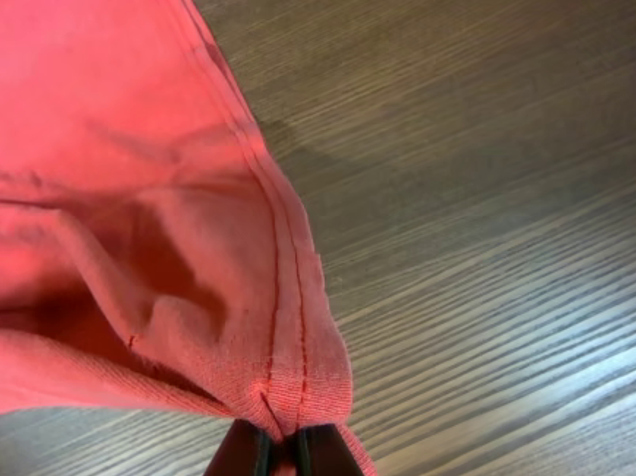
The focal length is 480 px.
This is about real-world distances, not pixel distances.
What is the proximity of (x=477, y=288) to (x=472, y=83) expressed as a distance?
0.467ft

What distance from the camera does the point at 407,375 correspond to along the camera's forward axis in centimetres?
34.2

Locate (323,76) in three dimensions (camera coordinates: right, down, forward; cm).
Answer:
(0.4, -11.1, 32.8)

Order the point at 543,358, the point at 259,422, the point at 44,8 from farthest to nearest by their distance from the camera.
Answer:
the point at 543,358 > the point at 44,8 > the point at 259,422

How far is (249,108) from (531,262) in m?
0.23

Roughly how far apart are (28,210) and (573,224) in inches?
14.87

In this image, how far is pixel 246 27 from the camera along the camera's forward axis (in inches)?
12.76

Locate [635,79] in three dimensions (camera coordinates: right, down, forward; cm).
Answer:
(21.8, -10.9, 33.9)

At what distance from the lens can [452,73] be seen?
0.33 meters

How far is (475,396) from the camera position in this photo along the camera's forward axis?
34.5cm

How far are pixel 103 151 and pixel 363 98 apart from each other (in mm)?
182

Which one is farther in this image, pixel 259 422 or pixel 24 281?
pixel 24 281

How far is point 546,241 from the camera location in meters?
0.34

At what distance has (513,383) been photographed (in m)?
0.35

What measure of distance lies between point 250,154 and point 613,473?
0.35 metres

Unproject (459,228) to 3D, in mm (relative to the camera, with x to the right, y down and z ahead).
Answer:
(99, -7, 338)

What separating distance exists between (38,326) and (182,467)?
14.4 centimetres

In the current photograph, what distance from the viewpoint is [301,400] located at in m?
0.09

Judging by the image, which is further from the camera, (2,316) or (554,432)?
(554,432)

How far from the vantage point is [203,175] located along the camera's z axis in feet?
1.04

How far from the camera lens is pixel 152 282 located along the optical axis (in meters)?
0.30

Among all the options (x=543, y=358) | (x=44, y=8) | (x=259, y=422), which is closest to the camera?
(x=259, y=422)

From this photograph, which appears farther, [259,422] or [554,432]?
[554,432]
